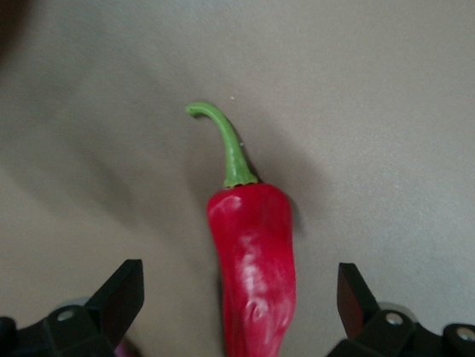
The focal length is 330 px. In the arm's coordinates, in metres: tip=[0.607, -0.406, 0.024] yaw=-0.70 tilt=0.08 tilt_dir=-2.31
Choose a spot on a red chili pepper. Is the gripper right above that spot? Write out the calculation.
Red chili pepper: pixel (251, 272)
Going straight down, the gripper lands at: (241, 281)
Error right in the image ≈ 0.006 m
Error up in the image ≈ 0.007 m
Image right, in the arm's axes = (cos(yaw), sin(yaw)) = (cos(-0.70), sin(-0.70)) = (0.765, -0.644)
Image up, in the arm's axes = (-sin(yaw), cos(yaw)) = (0.644, 0.765)
Move = error right · image right + error up · image up = 0.006 · (0.765, -0.644) + 0.007 · (0.644, 0.765) = (0.009, 0.001) m
New position = tip + move = (0.607, -0.406) + (0.009, 0.001) = (0.616, -0.405) m
Length of the move = √(0.009² + 0.001²) = 0.009 m
Lined up (within 0.02 m)? 0.009 < 0.02, so yes
